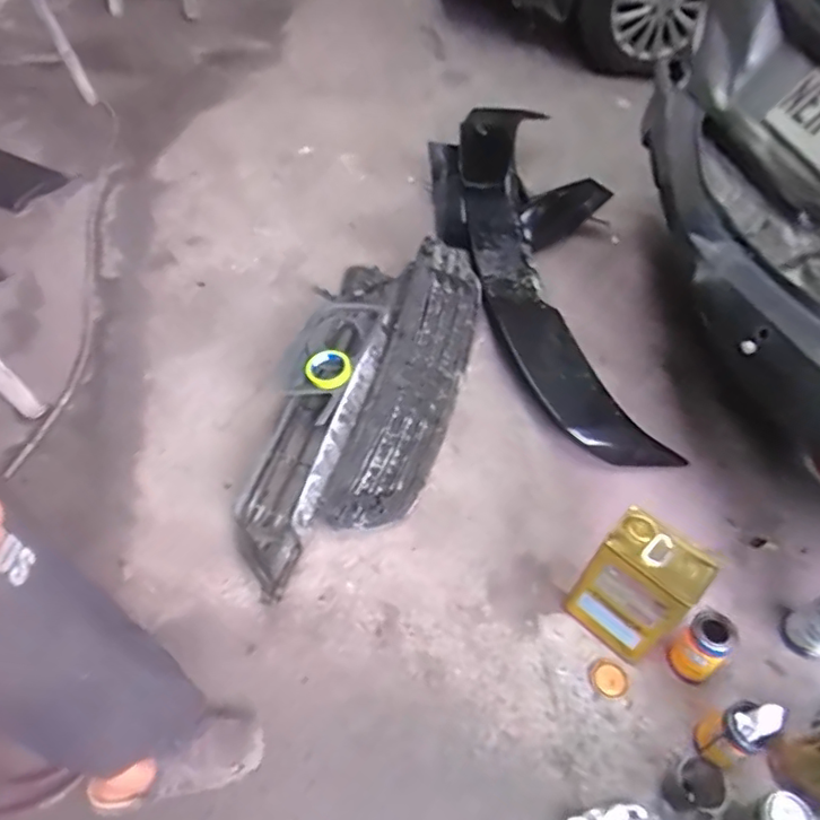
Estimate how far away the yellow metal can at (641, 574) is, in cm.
112.3
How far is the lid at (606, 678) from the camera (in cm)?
113.4
